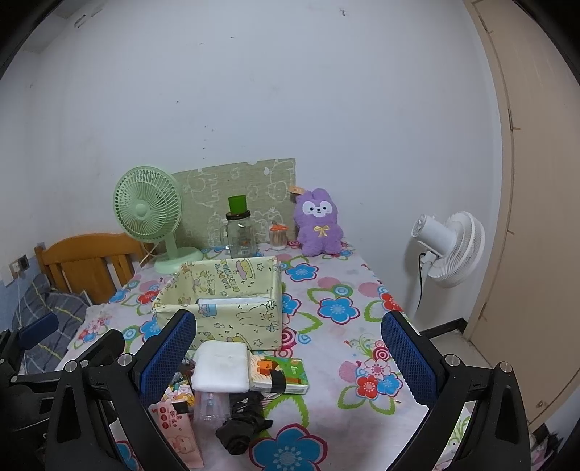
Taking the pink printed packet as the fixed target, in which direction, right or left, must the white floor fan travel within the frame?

left

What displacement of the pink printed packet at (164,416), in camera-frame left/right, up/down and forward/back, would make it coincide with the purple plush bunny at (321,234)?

right by 24.3 cm, up by 24.1 cm, forward by 45.2 cm

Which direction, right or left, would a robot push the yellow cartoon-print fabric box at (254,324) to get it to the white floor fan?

right

